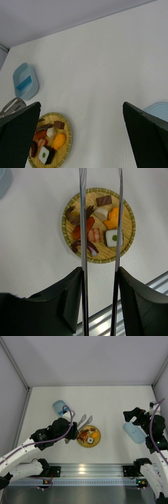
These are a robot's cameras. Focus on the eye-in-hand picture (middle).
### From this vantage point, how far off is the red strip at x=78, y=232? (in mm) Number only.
301

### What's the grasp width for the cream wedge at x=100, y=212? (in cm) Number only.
3.3

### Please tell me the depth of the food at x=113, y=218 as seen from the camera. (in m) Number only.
0.326

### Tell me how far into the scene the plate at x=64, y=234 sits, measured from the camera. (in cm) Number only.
30.3

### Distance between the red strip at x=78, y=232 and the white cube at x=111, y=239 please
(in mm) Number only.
76

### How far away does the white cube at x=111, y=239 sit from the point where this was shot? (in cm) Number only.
31.5

